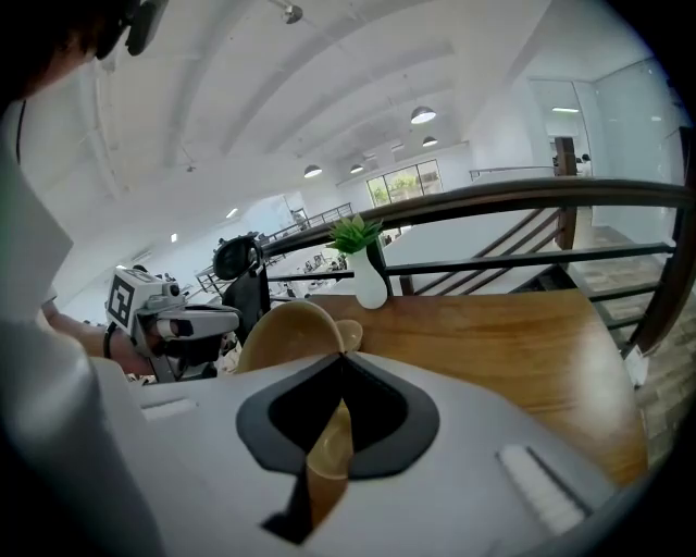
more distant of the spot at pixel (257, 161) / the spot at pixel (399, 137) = The spot at pixel (399, 137).
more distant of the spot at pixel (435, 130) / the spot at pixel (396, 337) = The spot at pixel (435, 130).
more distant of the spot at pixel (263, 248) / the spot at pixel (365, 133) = The spot at pixel (365, 133).
